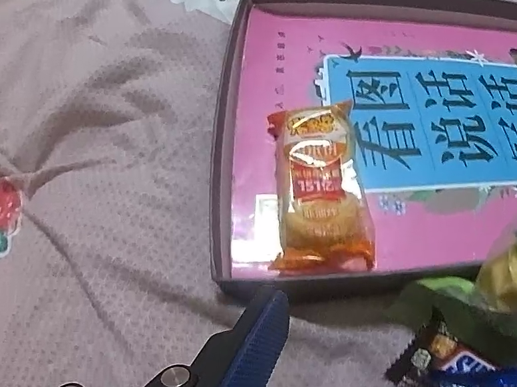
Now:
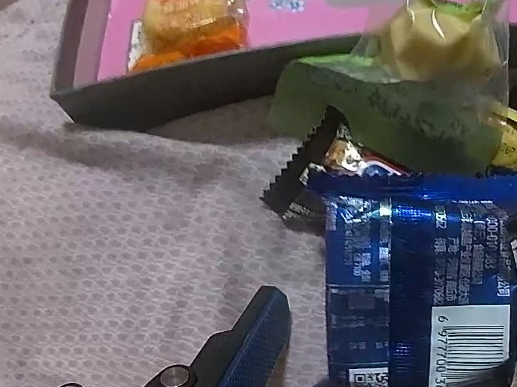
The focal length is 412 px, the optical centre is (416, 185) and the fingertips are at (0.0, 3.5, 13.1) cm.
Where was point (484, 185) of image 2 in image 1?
out of view
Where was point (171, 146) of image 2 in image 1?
[315, 330]
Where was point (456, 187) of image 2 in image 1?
out of view
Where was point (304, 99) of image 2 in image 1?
[417, 304]
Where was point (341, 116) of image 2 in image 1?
[441, 315]
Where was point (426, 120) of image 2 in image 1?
[503, 325]
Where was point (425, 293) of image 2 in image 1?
out of view
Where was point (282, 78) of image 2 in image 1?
[404, 290]
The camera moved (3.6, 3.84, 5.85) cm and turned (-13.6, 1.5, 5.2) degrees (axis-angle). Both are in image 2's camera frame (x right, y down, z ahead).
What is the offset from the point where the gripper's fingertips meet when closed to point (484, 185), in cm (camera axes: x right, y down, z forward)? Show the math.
Same point in image 1: out of view, so can't triangulate
Estimated depth ≈ 12.2 cm
Right of the camera = (x - centre x) × depth / focal length = (484 - 416) × 12.2 / 412 = 2.0 cm
Down from the camera = (y - centre y) × depth / focal length = (185 - 185) × 12.2 / 412 = 0.0 cm
From the fingertips = (right, down, depth) - fingertips = (2.0, 0.0, 12.2) - (0.0, 3.5, 13.1) = (2.0, -3.5, -0.9) cm
Between the fingers? no
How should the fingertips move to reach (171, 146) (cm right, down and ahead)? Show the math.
Same point in image 1: (315, 330)
Lens distortion: too large to triangulate
Estimated depth ≈ 11.8 cm
Right of the camera ≈ -8.1 cm
Down from the camera ≈ -1.3 cm
From the fingertips = (right, down, depth) - fingertips = (-8.1, -1.3, 11.8) - (0.0, 3.5, 13.1) = (-8.1, -4.8, -1.3) cm
Between the fingers? no
